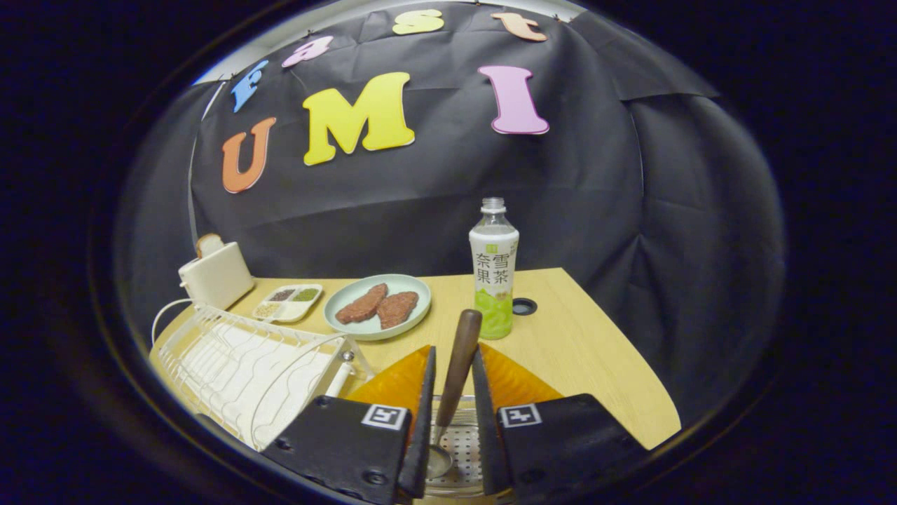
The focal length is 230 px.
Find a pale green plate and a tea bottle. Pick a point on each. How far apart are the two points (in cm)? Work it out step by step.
Pale green plate: pixel (377, 324), depth ≈ 35.1 cm
Tea bottle: pixel (494, 273), depth ≈ 25.8 cm
Difference in the image plane ≈ 20.6 cm
Depth difference = 35.1 − 25.8 = 9.3 cm
Distance = √(difference in the image plane² + depth difference²) = √(20.6² + 9.3²) = 22.6 cm
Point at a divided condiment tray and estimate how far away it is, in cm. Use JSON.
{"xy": [289, 301], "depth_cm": 41.4}
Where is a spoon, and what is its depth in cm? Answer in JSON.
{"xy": [459, 357], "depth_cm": 12.8}
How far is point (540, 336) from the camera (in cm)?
29.9
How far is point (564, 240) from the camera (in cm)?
60.1
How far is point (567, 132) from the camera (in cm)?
48.3
